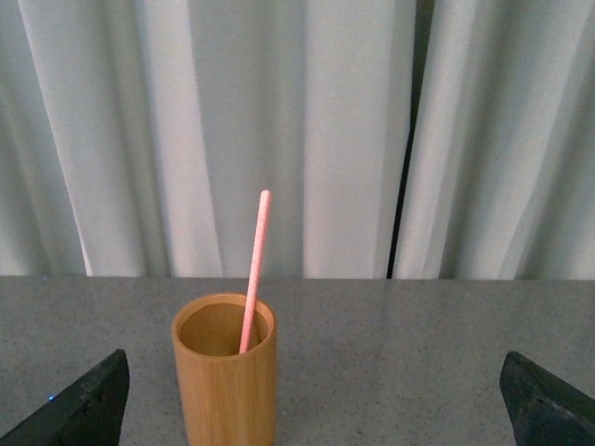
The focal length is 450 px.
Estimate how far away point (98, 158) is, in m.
0.566
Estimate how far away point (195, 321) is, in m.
0.373
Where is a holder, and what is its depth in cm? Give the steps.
Position in the image: (225, 383)
Endpoints: (179, 381), (275, 381)
Apparent span = 275 - 179 = 96 px
Real span ≈ 7.5 cm
Depth = focal length * real span / apparent span = 450 * 7.5 / 96 = 35.2 cm
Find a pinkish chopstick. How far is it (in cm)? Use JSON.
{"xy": [255, 269], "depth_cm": 36.7}
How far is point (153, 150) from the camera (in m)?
0.597
